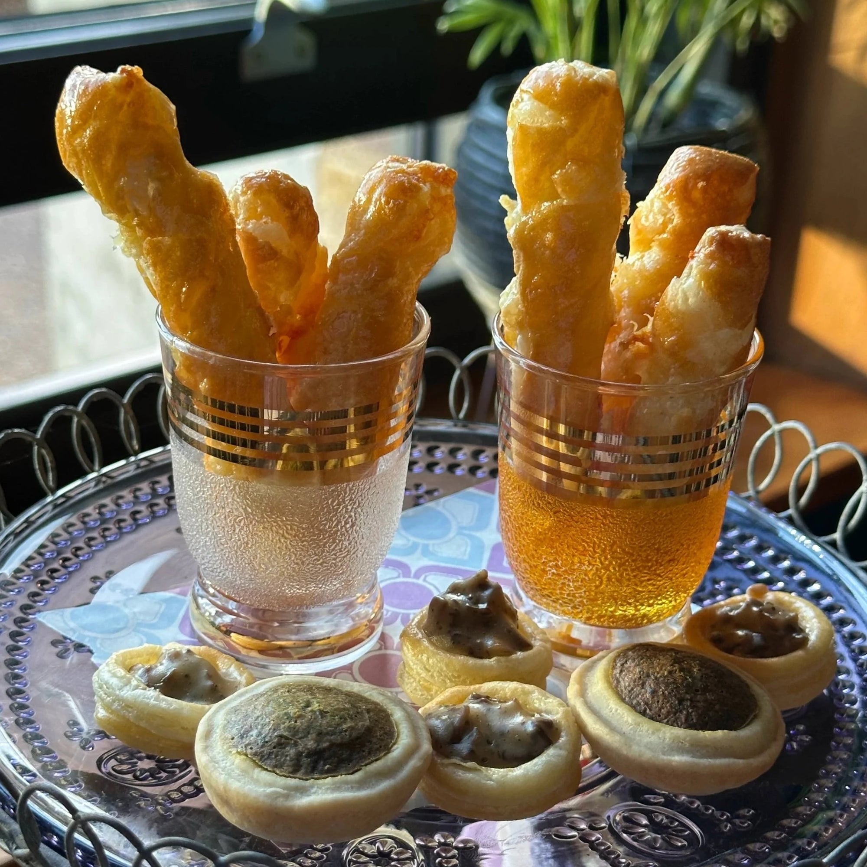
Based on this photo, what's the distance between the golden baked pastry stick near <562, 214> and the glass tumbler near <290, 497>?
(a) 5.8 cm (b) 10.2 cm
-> (b) 10.2 cm
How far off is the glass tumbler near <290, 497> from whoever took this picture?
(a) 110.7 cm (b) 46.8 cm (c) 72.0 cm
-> (b) 46.8 cm
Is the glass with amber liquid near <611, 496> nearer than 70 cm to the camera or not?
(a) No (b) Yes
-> (b) Yes
